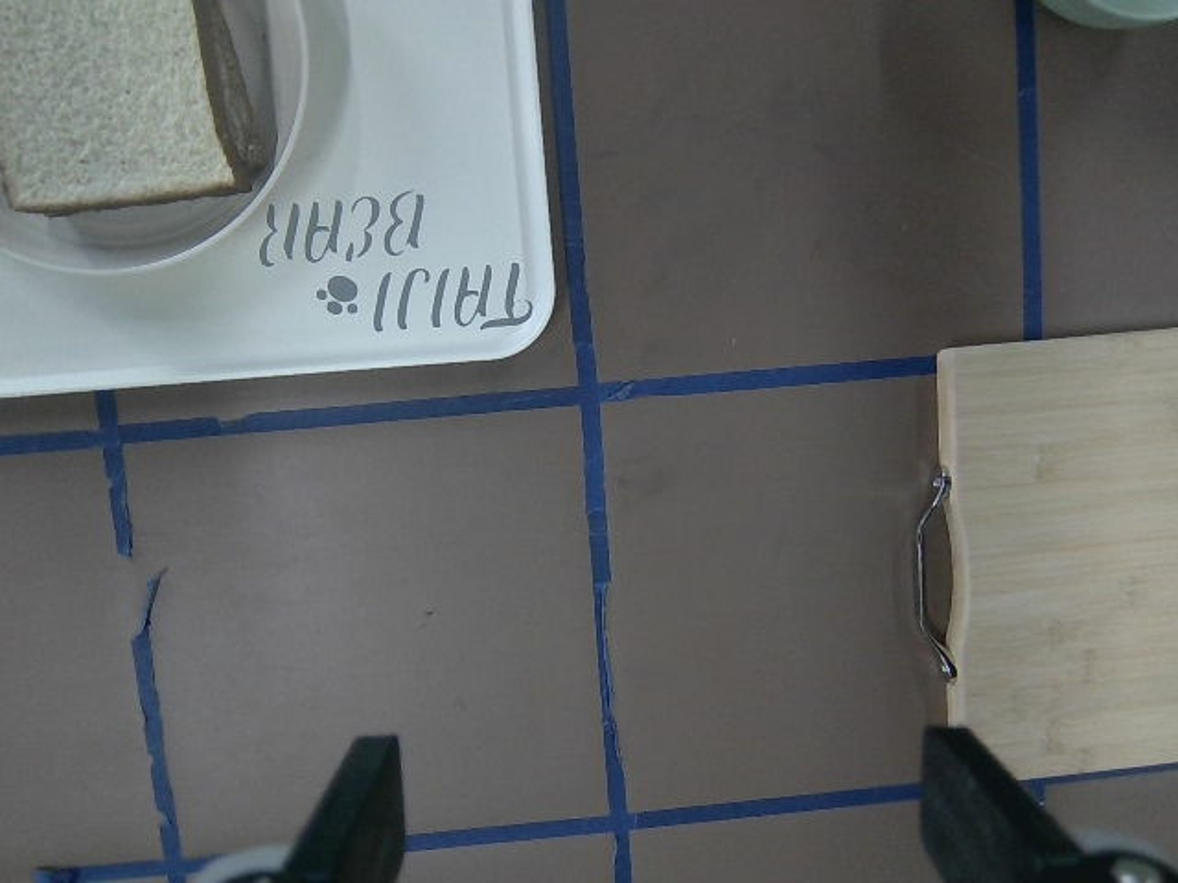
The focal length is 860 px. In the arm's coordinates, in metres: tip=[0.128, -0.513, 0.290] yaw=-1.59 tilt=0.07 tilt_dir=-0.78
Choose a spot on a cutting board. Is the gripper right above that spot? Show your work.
Cutting board: at (1057, 427)
Where the gripper would land: (591, 517)
Gap right in the image ≈ 0.243 m
Gap up in the image ≈ 0.042 m
Image right, in the arm's axes = (cos(yaw), sin(yaw)) = (cos(-1.59), sin(-1.59)) = (-0.019, -1.000)
Image up, in the arm's axes = (-sin(yaw), cos(yaw)) = (1.000, -0.019)
Move = gap right * image right + gap up * image up = 0.243 * (-0.019, -1.000) + 0.042 * (1.000, -0.019) = (0.037, -0.244) m
Goal = tip + move = (0.128, -0.513) + (0.037, -0.244) = (0.165, -0.757) m
Distance to move = sqrt(0.037^2 + (-0.244)^2) = 0.247 m
Lined up (within 0.02 m)? 0.247 >= 0.02, so no
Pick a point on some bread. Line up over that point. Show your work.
Bread: at (124, 102)
Where the gripper would land: (591, 517)
Gap right in the image ≈ -0.205 m
Gap up in the image ≈ 0.201 m
Image right, in the arm's axes = (cos(yaw), sin(yaw)) = (cos(-1.59), sin(-1.59)) = (-0.019, -1.000)
Image up, in the arm's axes = (-sin(yaw), cos(yaw)) = (1.000, -0.019)
Move = gap right * image right + gap up * image up = -0.205 * (-0.019, -1.000) + 0.201 * (1.000, -0.019) = (0.205, 0.201) m
Goal = tip + move = (0.128, -0.513) + (0.205, 0.201) = (0.333, -0.312) m
Distance to move = sqrt(0.205^2 + 0.201^2) = 0.287 m
Already lined up (within 0.02 m)? 0.287 >= 0.02, so no
